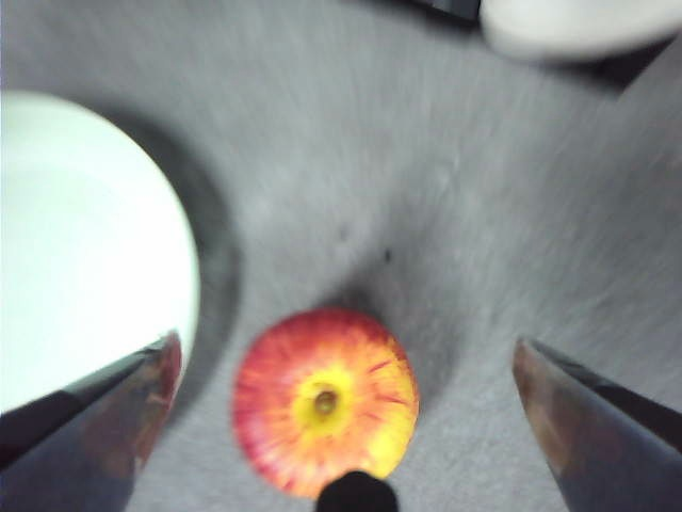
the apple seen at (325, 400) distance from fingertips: 0.047 m
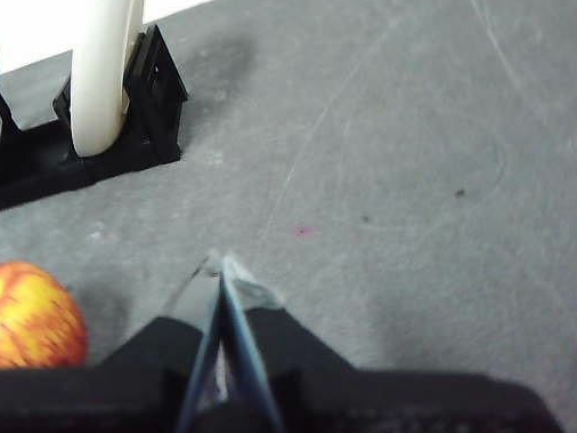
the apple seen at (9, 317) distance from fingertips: 0.159 m
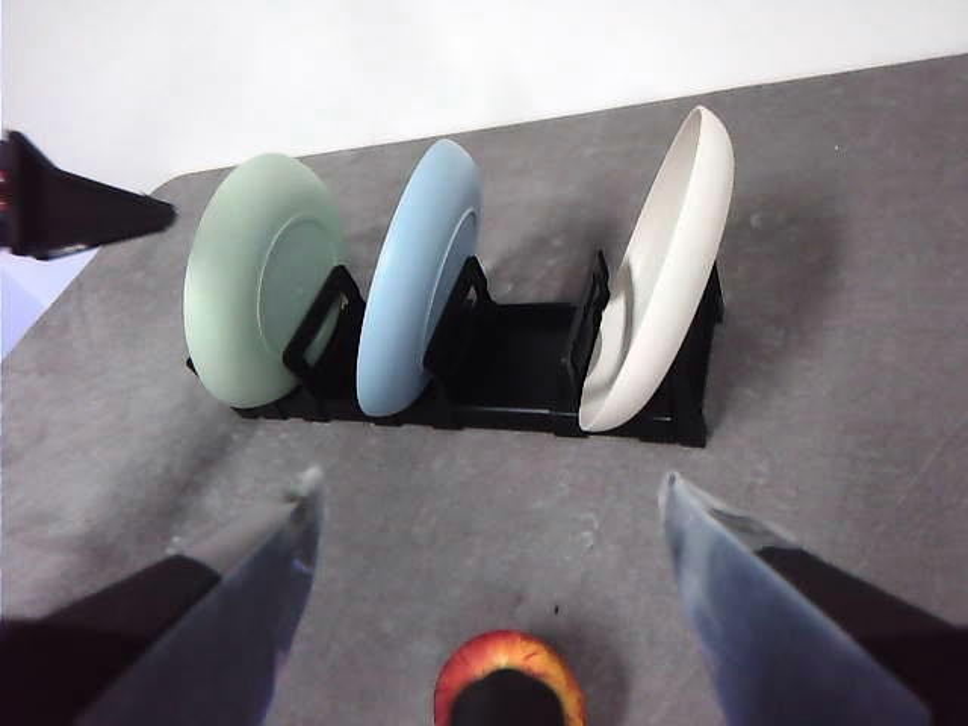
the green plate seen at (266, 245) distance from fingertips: 0.406 m
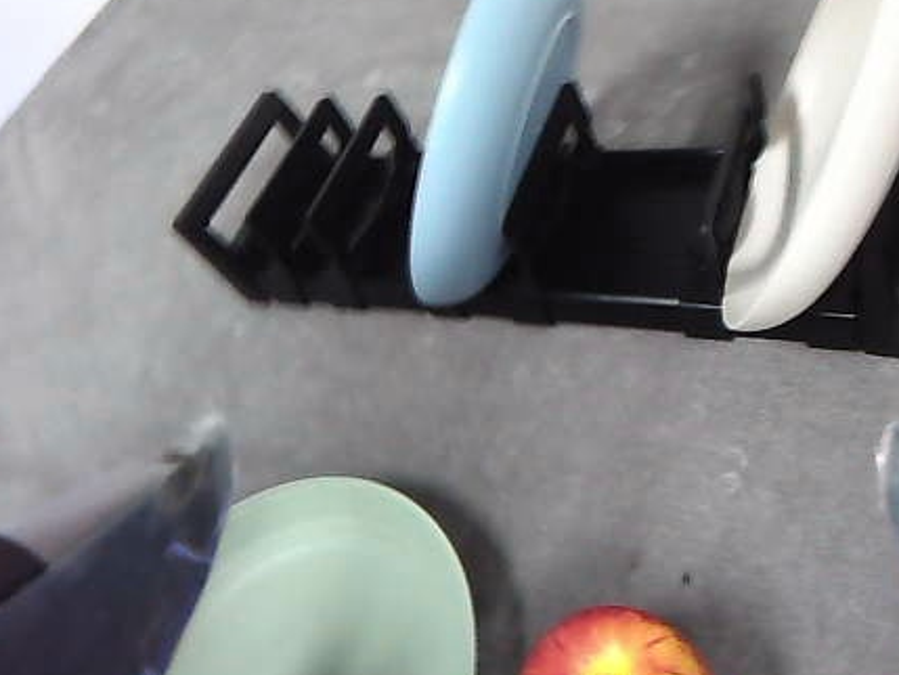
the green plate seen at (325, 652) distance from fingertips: 0.355 m
